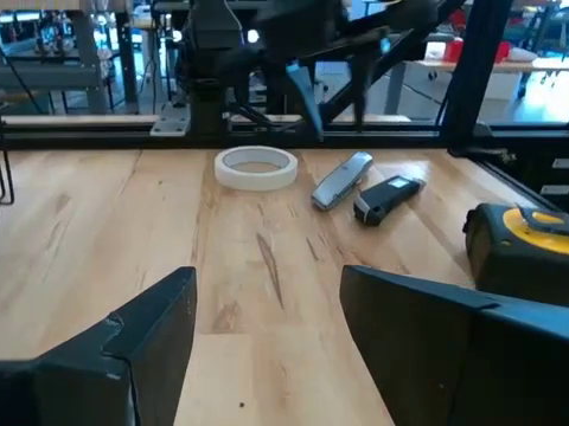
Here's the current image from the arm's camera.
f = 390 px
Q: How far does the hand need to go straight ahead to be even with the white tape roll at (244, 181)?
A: approx. 32.1 cm
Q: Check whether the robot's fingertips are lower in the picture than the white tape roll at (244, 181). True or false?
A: true
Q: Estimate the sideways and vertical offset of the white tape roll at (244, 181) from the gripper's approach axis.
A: 0.8 cm left, 5.4 cm down
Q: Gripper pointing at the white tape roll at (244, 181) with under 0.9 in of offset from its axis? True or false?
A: false
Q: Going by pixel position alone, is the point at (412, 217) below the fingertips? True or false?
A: false
